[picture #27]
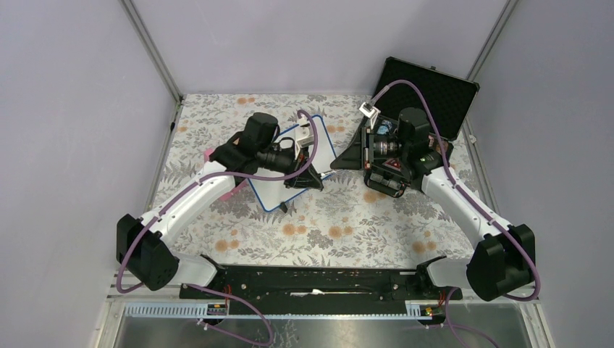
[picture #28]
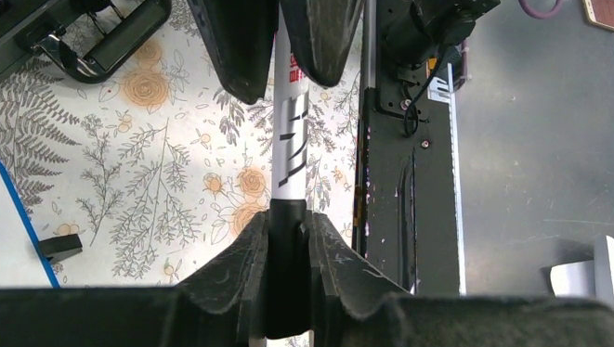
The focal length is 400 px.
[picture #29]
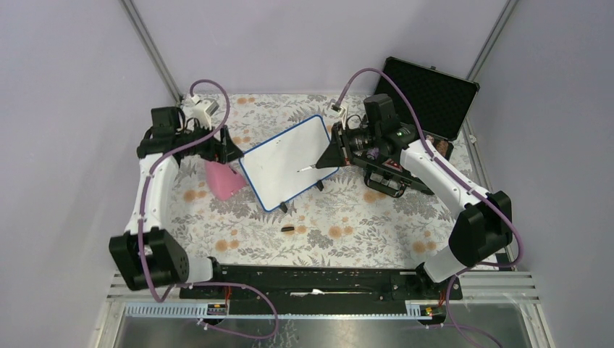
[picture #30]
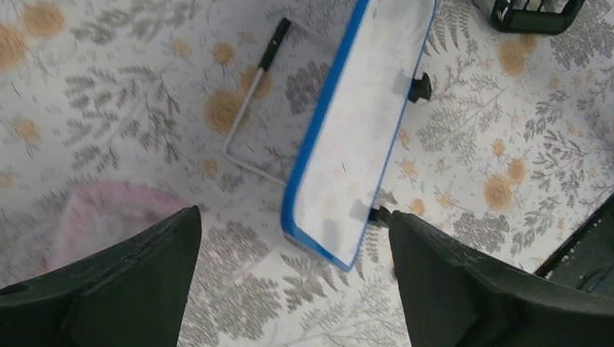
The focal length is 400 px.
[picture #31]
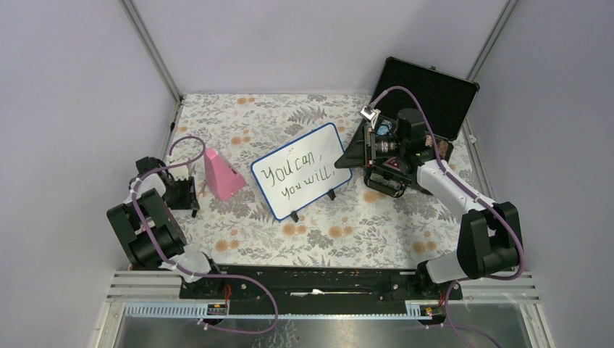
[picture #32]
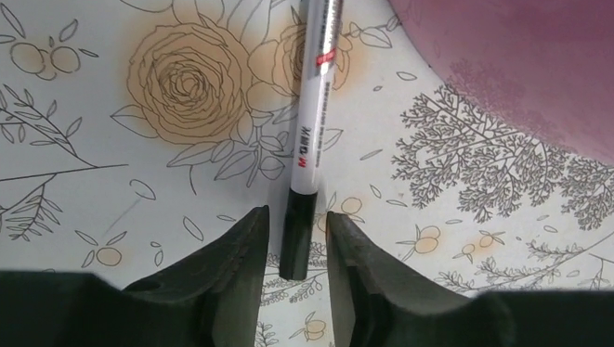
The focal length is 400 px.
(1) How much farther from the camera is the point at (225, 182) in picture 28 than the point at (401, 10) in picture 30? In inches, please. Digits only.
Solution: 4.5
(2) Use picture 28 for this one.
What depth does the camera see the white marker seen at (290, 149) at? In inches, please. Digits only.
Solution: 4.5
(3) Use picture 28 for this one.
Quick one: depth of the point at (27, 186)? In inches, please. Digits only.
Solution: 13.1
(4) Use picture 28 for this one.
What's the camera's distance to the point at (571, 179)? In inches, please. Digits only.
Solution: 22.6
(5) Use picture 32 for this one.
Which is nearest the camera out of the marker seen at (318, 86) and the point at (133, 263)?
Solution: marker seen at (318, 86)
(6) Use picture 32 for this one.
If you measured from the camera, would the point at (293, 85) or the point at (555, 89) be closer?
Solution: point at (555, 89)
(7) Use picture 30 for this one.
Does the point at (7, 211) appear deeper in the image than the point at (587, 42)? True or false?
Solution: false
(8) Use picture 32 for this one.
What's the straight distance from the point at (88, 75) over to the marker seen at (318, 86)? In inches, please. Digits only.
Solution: 2.9
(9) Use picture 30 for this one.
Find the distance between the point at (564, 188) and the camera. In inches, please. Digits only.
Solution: 20.3
